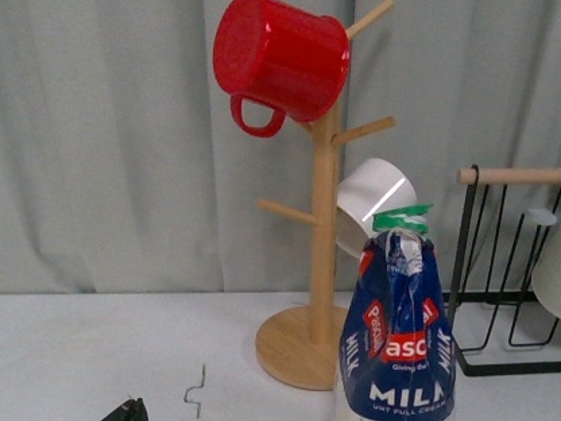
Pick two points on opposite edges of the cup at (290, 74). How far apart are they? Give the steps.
Physical size ≈ 9.2 cm
Edge pixels: (213, 48), (340, 92)
Apparent size = √((340 - 213)² + (92 - 48)²) = 134 px
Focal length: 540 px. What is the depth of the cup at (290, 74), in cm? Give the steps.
Distance from the camera = focal length · physical size / apparent size = 540 · 9.2 / 134 = 37.1 cm
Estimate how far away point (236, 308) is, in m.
0.599
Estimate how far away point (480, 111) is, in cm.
51.0
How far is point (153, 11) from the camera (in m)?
0.442
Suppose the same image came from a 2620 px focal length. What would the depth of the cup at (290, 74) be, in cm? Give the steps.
Distance from the camera = focal length · physical size / apparent size = 2620 · 9.2 / 134 = 179.9 cm
